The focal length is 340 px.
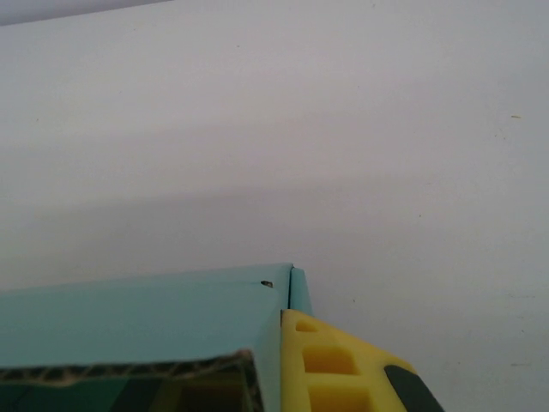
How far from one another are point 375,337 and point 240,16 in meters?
0.330

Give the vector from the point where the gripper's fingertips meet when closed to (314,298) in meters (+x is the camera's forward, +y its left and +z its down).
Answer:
(0.091, -0.020, 0.015)

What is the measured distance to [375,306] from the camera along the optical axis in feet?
0.582

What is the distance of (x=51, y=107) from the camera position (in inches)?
12.22

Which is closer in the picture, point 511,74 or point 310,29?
point 511,74

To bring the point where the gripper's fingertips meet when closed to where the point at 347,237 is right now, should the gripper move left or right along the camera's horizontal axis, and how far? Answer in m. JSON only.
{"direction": "right", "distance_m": 0.042}

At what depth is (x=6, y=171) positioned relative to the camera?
27.3 centimetres

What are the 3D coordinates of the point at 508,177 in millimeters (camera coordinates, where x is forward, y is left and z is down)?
(206, -144, -18)

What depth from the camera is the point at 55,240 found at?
0.753 ft

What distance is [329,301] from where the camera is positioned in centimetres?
18.2

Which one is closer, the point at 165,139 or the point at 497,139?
the point at 497,139

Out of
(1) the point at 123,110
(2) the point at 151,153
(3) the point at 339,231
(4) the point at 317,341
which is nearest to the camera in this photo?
(4) the point at 317,341

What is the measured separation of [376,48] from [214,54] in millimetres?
149

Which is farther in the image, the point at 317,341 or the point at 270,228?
the point at 270,228

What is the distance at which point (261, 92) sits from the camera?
0.917 ft

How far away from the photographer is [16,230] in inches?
9.40

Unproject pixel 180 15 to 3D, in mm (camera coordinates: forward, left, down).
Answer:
(366, 106, -210)

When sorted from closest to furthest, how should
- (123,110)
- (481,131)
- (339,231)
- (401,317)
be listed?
(401,317) < (339,231) < (481,131) < (123,110)

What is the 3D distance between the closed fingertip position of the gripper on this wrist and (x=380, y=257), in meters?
0.114

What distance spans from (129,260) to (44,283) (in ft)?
0.189

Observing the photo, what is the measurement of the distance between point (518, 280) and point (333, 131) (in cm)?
14.5

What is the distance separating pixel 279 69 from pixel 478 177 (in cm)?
18.1

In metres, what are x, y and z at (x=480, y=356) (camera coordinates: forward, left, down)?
(0.159, -0.098, 0.072)

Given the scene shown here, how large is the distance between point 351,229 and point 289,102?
0.401 feet

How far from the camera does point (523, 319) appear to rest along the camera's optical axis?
0.164 metres

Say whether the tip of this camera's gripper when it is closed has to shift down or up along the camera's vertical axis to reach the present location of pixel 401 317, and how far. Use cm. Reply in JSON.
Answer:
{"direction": "down", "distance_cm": 2.2}

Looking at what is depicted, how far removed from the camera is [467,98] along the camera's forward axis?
245mm
